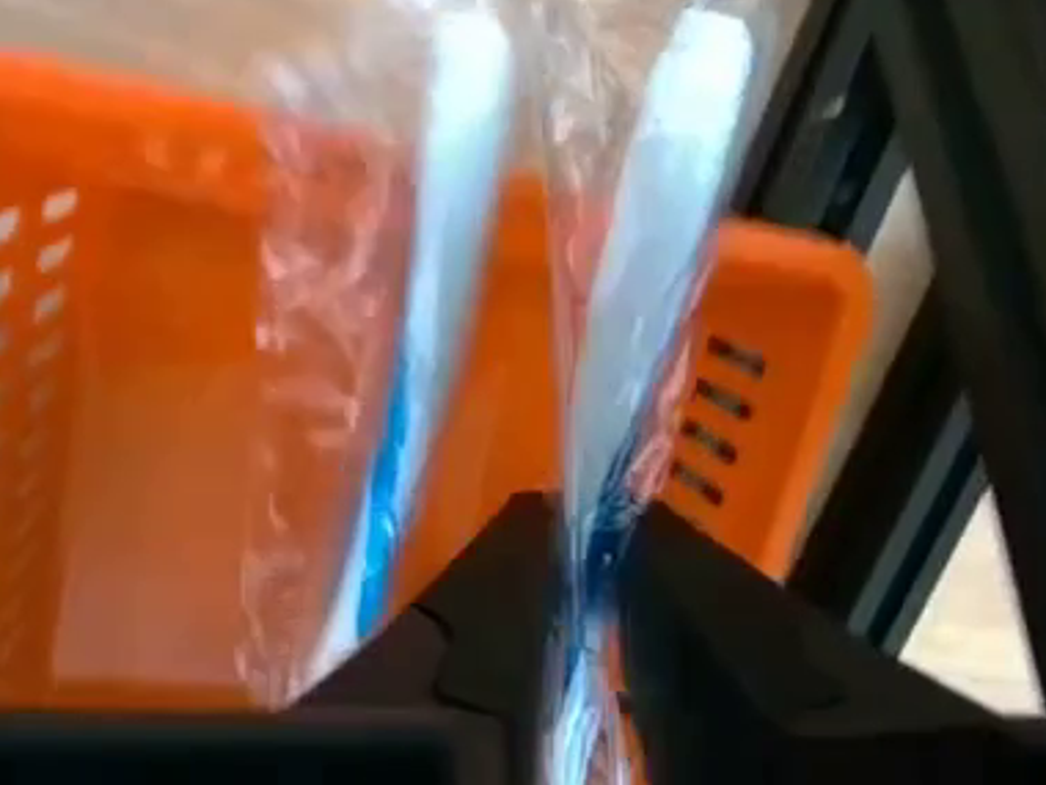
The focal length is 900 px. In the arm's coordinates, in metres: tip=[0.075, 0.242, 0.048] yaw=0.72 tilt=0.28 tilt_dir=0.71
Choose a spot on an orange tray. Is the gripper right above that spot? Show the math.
Orange tray: at (114, 400)
Going straight down, the gripper lands at: (465, 362)
Error right in the picture ≈ -0.060 m
Error up in the picture ≈ 0.000 m
Picture right, in the arm's axes = (cos(yaw), sin(yaw)) = (cos(0.72), sin(0.72)) = (0.752, 0.659)
Picture up, in the arm's axes = (-sin(yaw), cos(yaw)) = (-0.659, 0.752)
Move = error right × picture right + error up × picture up = -0.060 × (0.752, 0.659) + 0.000 × (-0.659, 0.752) = (-0.045, -0.040) m
Goal = tip + move = (0.075, 0.242) + (-0.045, -0.040) = (0.030, 0.202) m
Length of the move = √((-0.045)² + (-0.040)²) = 0.060 m
Lined up (within 0.02 m)? 0.060 ≥ 0.02, so no
